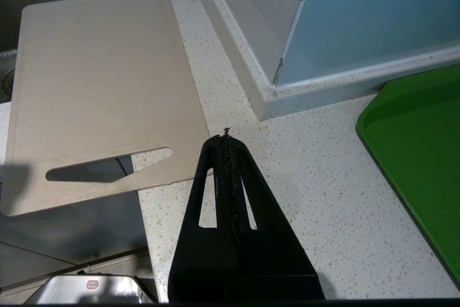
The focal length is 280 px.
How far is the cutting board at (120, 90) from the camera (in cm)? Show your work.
True size ≈ 24.2 cm
Edge pixels: (10, 112), (192, 77)
Size in the image = √((192 − 10)² + (112 − 77)²) = 185 px
Depth = focal length × true size ÷ size in the image = 280 × 24.2 ÷ 185 = 36.6 cm
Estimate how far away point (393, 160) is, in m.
0.30
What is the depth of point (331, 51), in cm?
28.8
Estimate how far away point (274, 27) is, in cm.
28.3
